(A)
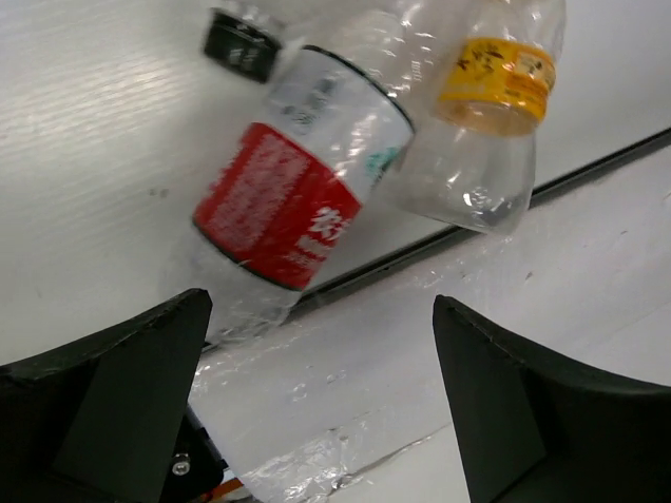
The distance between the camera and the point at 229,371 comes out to 23.8 centimetres.
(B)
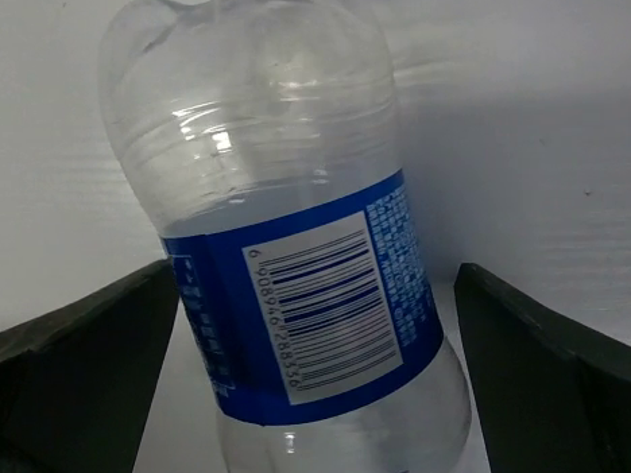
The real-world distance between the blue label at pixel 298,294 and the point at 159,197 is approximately 3.9 centimetres.
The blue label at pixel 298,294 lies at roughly 10.8 centimetres from the camera.
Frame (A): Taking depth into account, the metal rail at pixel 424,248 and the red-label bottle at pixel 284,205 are 12.5 centimetres apart.
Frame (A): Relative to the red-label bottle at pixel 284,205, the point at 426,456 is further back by 15.6 centimetres.
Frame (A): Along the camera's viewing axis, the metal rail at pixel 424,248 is 25.9 centimetres out.
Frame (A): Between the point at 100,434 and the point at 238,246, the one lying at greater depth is the point at 238,246.
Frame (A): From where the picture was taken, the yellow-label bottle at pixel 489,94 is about 18.8 centimetres away.
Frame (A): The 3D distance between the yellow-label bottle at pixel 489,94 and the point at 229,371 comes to 19.9 centimetres.
